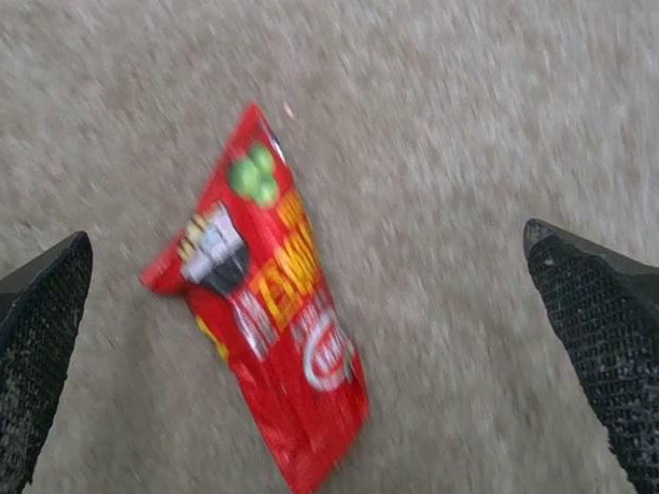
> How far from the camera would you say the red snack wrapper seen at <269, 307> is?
14 cm
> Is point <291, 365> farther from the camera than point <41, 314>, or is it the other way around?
Point <291, 365>
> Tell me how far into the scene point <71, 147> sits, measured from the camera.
16 cm
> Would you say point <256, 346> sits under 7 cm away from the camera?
Nope
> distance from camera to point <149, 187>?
16 cm
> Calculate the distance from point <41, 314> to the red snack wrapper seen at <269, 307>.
6 cm
